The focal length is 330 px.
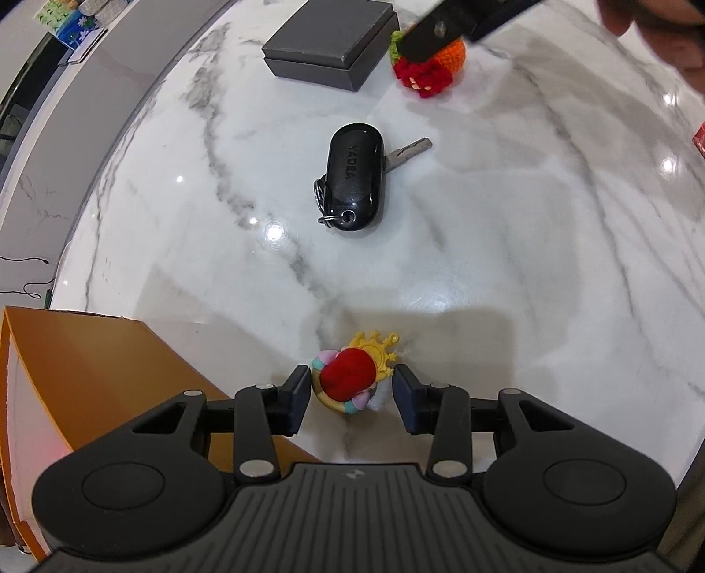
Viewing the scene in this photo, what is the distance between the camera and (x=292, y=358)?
184 millimetres

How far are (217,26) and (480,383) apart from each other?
1.359ft

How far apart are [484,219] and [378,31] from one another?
0.15 metres

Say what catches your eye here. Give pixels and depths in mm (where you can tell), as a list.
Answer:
- orange box [88,365]: 123 mm
- yellow crown [352,372]: 149 mm
- key [354,176]: 164 mm
- marble table [507,246]: 165 mm
- red packet [699,141]

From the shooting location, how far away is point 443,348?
167 millimetres

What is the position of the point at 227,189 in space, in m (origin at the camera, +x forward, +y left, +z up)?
(0.208, 0.088, 0.073)

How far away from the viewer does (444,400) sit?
94 mm

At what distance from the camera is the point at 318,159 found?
195 millimetres

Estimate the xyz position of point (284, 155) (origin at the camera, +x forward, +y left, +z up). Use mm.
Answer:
(201, 46, 92)

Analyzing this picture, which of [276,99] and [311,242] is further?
[276,99]

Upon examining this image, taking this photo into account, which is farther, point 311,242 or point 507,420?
point 311,242

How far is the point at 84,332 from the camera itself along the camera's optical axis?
145 millimetres

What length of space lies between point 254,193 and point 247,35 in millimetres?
188

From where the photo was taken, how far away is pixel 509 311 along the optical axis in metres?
0.16

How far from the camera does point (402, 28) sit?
0.640 feet

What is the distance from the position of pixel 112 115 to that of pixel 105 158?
0.532 ft

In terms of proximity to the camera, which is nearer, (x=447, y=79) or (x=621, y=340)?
(x=621, y=340)

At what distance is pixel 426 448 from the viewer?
16.3cm
